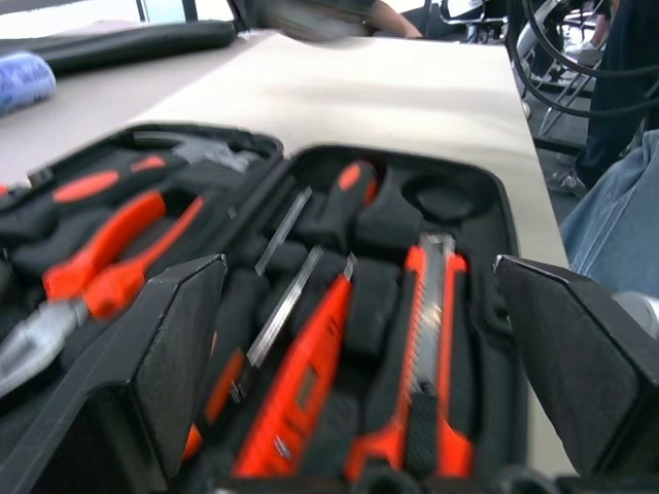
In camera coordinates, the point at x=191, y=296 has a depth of 3.1 in.
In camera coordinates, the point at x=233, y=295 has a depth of 6.9 in.
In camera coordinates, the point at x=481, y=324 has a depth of 6.5 in.
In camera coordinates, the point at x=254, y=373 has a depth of 6.1 in.
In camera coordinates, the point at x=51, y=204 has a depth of 8.9 in.
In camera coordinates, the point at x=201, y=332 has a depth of 3.4 in.
